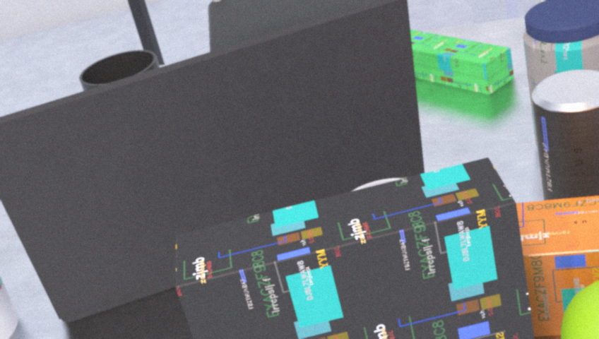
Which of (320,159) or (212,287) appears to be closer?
(212,287)

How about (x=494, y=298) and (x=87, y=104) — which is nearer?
(x=494, y=298)

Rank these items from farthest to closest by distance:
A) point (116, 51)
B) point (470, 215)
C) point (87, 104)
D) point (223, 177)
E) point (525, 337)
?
point (116, 51) > point (223, 177) > point (87, 104) > point (525, 337) > point (470, 215)

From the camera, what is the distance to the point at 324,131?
815 mm

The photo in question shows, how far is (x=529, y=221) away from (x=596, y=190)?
0.315 ft

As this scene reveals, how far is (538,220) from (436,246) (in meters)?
0.148

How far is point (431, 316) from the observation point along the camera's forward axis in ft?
2.034

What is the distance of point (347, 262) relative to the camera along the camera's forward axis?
1.949 feet

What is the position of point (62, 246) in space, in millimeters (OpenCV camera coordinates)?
(-193, 63, 807)

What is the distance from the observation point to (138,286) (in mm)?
859

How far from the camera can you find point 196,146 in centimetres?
78.6

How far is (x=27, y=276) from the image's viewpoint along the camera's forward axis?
94.4 cm

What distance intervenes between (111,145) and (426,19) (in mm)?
2718

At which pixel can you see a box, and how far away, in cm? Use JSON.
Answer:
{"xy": [460, 62], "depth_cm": 106.4}

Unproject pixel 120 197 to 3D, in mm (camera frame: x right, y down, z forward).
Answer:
(-143, 22, 794)

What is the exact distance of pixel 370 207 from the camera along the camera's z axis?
2.026ft

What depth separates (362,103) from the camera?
31.88 inches

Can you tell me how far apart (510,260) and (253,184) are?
0.921 ft
